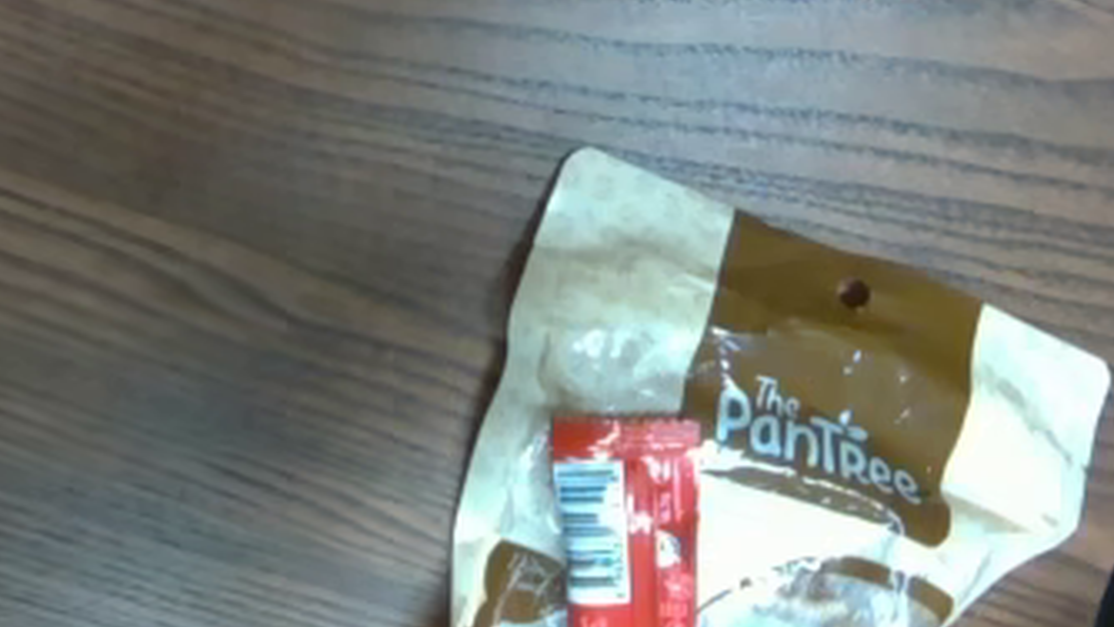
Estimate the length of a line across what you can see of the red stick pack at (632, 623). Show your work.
True span: about 2.8 cm
Opposite edges: (572, 623), (695, 623)
Span in pixels = 695 - 572 = 123 px
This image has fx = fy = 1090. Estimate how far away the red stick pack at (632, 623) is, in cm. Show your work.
Depth = focal length * true span / span in pixels = 1090 * 2.8 / 123 = 24.8 cm
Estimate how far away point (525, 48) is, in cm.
25.8
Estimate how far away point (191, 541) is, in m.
0.273
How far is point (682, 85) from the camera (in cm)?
26.2
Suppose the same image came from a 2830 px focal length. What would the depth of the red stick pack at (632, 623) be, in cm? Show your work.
Depth = focal length * true span / span in pixels = 2830 * 2.8 / 123 = 64.4 cm
